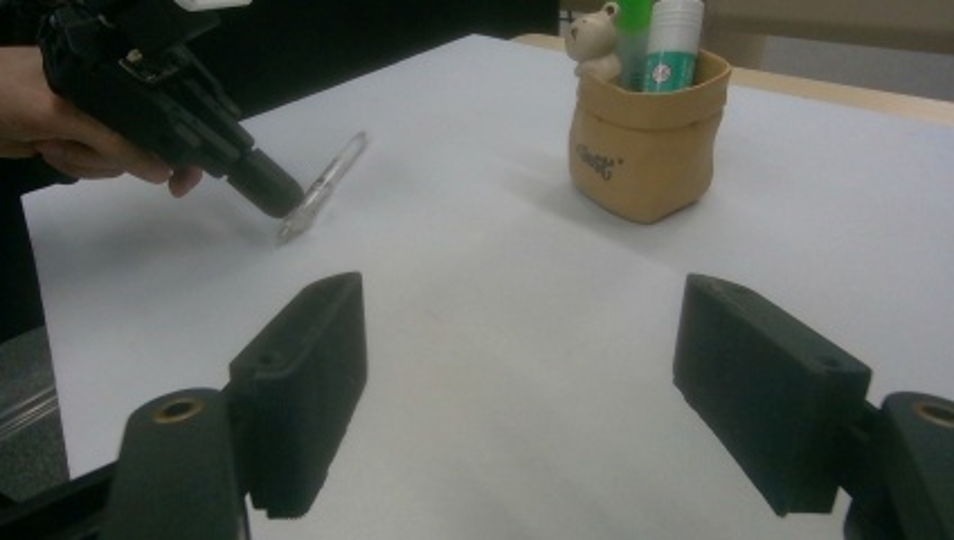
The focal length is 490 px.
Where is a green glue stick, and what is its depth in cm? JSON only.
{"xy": [637, 30], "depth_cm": 26.2}
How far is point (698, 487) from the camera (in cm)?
16.8
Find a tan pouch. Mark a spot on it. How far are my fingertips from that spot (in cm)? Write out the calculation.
Where the fingertips would meet: pixel (514, 307), depth ≈ 11.2 cm
Tan pouch: pixel (640, 133), depth ≈ 24.6 cm
Forward = object depth − fingertip depth = 24.6 − 11.2 = 13.4 cm
Right of the fingertips ≈ 7.4 cm
Down from the fingertips ≈ -7.8 cm
Straight-line distance = √(forward² + right² + down²) = √(13.4² + 7.4² + (-7.8)²) = 17.2 cm
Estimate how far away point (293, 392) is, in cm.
6.7
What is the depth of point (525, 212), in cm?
30.4
